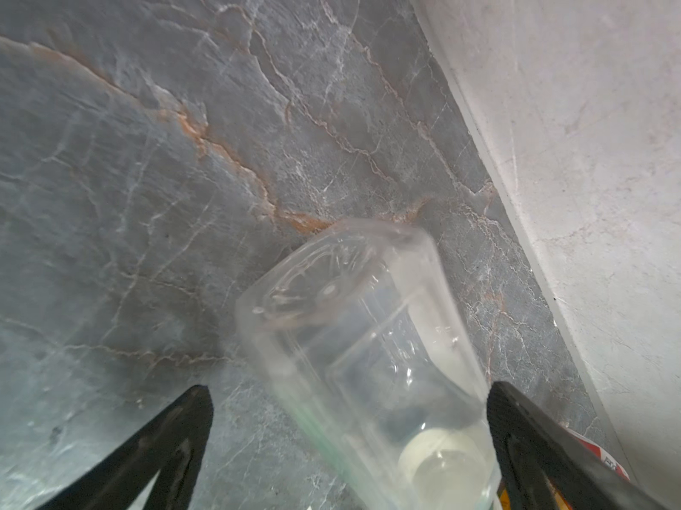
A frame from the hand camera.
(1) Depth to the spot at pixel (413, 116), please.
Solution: 14.1 cm.
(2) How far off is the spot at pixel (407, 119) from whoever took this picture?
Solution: 13.9 cm.
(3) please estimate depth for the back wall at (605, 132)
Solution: 14.1 cm.
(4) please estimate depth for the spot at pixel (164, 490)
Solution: 8.4 cm.
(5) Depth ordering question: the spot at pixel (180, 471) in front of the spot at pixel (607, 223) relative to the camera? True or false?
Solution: True.
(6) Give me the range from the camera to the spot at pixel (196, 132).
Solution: 9.8 cm.
